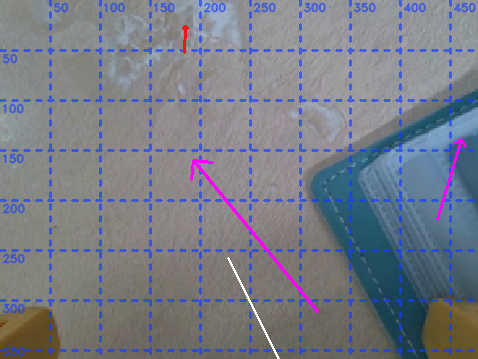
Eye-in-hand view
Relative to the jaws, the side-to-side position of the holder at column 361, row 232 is 3.1cm to the right.
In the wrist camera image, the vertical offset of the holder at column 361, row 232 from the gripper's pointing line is 1.9cm up.
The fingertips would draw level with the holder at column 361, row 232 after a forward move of 1.0cm.
